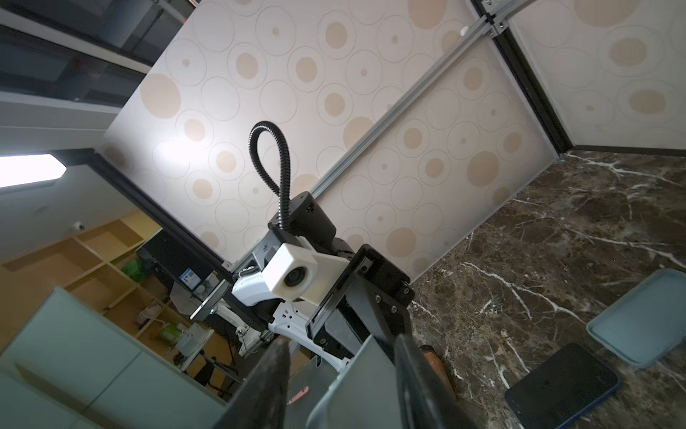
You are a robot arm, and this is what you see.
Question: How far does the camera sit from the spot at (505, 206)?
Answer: 72.1 cm

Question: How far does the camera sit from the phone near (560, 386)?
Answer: 36.7 cm

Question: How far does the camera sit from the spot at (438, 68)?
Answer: 65.8 cm

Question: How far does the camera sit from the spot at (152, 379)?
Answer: 208.5 cm

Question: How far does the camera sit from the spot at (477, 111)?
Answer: 71.5 cm

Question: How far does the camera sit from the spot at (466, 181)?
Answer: 76.7 cm

